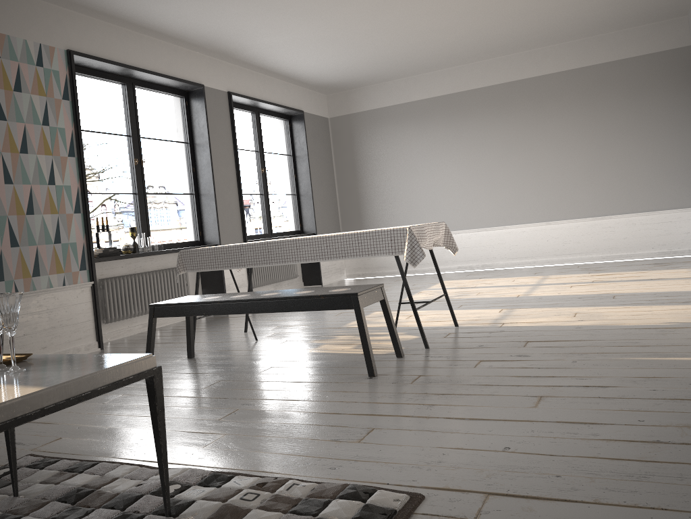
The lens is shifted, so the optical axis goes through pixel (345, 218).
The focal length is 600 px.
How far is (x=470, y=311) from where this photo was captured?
5.09 meters

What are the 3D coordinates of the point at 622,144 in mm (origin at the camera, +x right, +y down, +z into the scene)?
(3650, -978, 7867)

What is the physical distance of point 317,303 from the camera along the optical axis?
341cm

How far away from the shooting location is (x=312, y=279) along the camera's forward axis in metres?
8.91

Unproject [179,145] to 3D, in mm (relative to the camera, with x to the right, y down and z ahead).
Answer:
(-1954, -857, 7015)

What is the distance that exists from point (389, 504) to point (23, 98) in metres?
4.47

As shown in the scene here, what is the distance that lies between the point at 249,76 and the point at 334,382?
5.43 m

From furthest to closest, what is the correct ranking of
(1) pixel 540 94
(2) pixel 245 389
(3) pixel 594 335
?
(1) pixel 540 94
(3) pixel 594 335
(2) pixel 245 389

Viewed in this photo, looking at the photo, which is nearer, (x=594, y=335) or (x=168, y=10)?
(x=594, y=335)

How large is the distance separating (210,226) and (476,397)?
4716mm

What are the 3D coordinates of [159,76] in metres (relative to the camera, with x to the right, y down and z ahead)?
(-1.93, -1.47, 6.18)

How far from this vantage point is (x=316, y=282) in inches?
350

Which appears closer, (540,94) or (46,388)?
(46,388)

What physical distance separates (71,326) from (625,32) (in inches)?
290

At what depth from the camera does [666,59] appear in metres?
7.61

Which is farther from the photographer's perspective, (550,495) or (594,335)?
(594,335)

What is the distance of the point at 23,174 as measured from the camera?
186 inches

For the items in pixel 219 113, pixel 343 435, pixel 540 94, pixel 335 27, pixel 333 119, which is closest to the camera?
pixel 343 435

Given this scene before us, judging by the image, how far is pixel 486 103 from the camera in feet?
28.3

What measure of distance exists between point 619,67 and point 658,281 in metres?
3.48

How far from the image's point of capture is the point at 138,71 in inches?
233

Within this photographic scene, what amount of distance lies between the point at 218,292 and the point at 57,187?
92.1 inches

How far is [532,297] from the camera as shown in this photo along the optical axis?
5.50m
